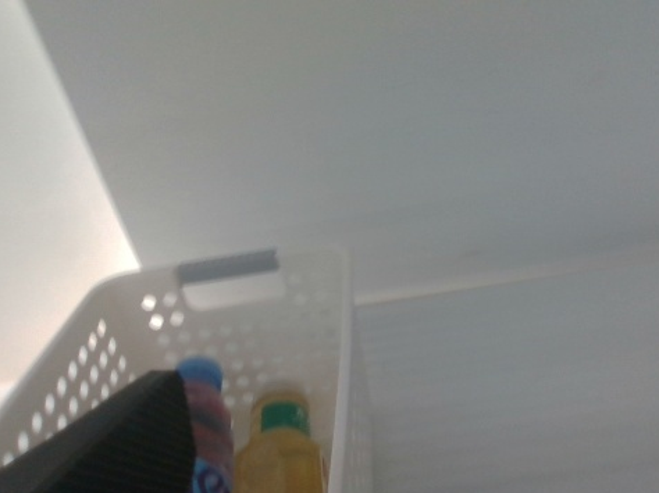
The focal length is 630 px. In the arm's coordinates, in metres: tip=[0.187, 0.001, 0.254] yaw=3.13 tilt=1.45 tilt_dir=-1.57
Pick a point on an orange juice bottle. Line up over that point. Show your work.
Orange juice bottle: at (282, 452)
Where the gripper would land: below the image
Gap right in the image ≈ -0.107 m
Gap up in the image ≈ 0.185 m
Image right, in the arm's axes = (cos(yaw), sin(yaw)) = (cos(3.13), sin(3.13)) = (-1.000, 0.012)
Image up, in the arm's axes = (-sin(yaw), cos(yaw)) = (-0.012, -1.000)
Move = gap right × image right + gap up × image up = -0.107 × (-1.000, 0.012) + 0.185 × (-0.012, -1.000) = (0.105, -0.186) m
New position = tip + move = (0.187, 0.001) + (0.105, -0.186) = (0.292, -0.185) m
Length of the move = √(0.105² + (-0.186)²) = 0.214 m
Lined up before moving (within 0.02 m)? 0.214 ≥ 0.02, so no
